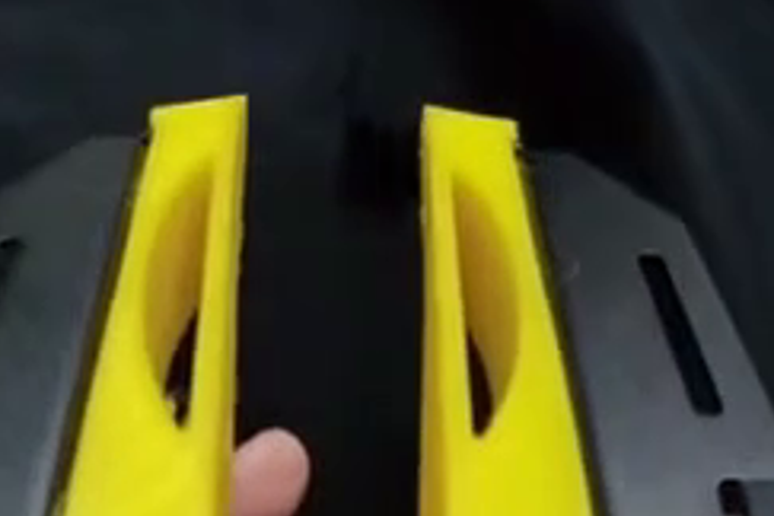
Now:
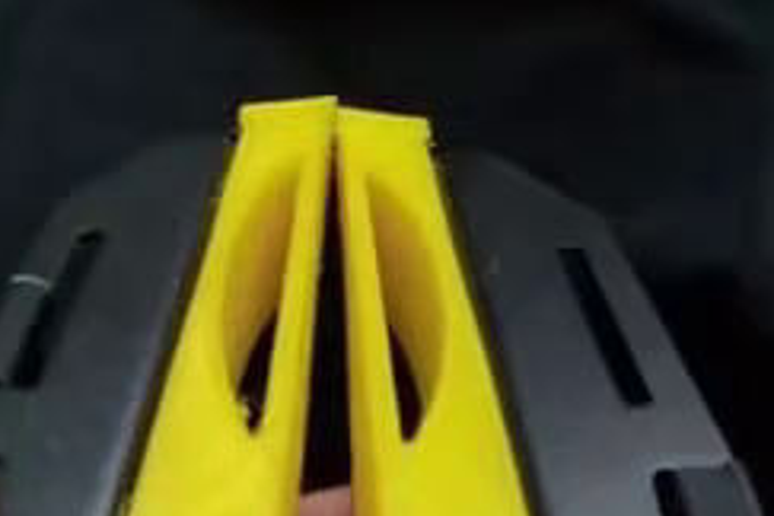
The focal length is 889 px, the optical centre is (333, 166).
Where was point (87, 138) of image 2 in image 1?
out of view
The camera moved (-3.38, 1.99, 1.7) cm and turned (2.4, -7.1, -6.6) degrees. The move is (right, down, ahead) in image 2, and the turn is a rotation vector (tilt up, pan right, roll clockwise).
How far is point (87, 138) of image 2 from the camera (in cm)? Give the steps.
In image 1: out of view, so can't triangulate
Depth ≈ 21.1 cm
